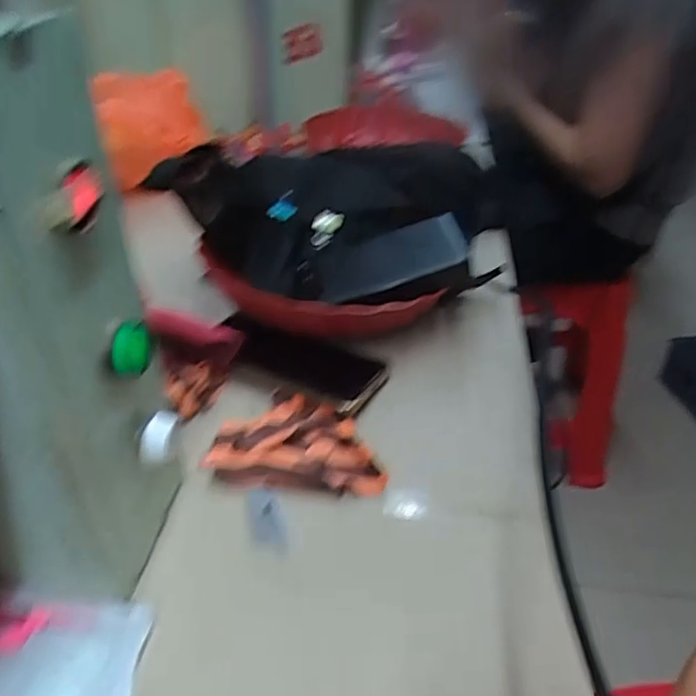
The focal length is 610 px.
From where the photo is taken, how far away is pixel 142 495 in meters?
0.353

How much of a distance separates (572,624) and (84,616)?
0.275 metres

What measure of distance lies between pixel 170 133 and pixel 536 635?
0.780 meters

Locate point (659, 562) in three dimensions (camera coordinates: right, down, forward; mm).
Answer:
(628, 432, 1243)

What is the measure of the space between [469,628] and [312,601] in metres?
0.097

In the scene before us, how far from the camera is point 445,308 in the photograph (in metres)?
0.580

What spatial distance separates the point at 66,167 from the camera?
23.9 centimetres

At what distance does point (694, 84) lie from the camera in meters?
0.990

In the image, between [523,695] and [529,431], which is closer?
[523,695]

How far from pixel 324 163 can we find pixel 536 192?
1.696ft

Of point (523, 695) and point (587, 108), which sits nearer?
point (523, 695)

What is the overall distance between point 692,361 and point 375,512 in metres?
1.498

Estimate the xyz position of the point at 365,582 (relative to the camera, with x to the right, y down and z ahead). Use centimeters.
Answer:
(1.1, 14.7, 38.1)

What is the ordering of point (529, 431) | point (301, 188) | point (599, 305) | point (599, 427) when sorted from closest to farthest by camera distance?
1. point (529, 431)
2. point (301, 188)
3. point (599, 305)
4. point (599, 427)

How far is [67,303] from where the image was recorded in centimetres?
25.6

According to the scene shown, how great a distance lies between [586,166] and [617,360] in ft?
1.425

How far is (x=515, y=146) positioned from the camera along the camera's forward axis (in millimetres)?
1083

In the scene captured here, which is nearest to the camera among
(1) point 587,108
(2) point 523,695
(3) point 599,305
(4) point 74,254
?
(4) point 74,254

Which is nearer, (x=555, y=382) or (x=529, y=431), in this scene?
(x=529, y=431)

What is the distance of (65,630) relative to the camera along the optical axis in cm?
30.5

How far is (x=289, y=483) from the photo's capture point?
411 millimetres

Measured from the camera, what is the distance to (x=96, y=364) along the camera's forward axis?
11.24 inches

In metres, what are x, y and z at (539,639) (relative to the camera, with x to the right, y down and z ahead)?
(0.113, 0.172, 0.363)
